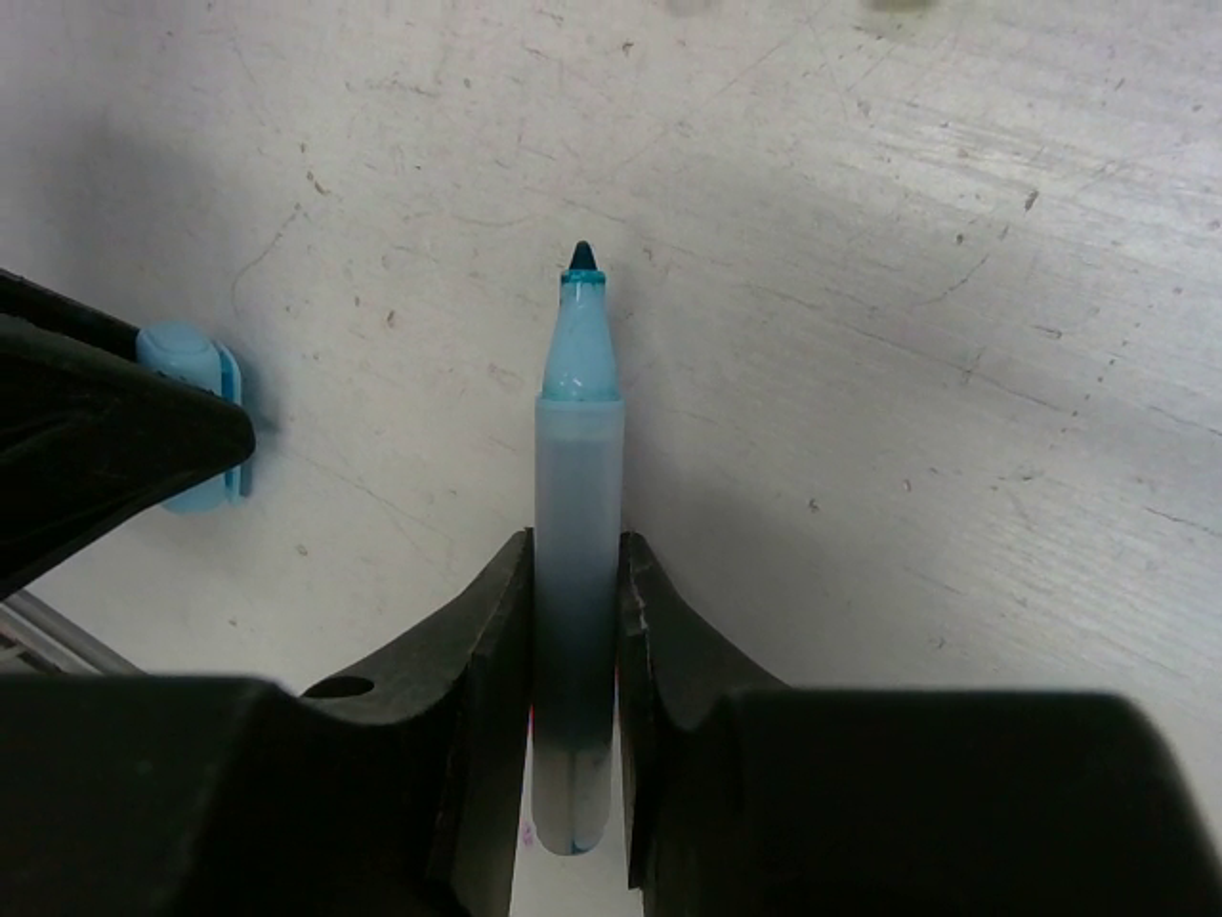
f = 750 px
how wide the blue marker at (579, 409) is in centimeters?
1.3 cm
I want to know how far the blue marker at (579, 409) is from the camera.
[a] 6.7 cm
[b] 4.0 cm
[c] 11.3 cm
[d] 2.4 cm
c
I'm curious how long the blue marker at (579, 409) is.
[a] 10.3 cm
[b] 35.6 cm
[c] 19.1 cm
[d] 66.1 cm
a
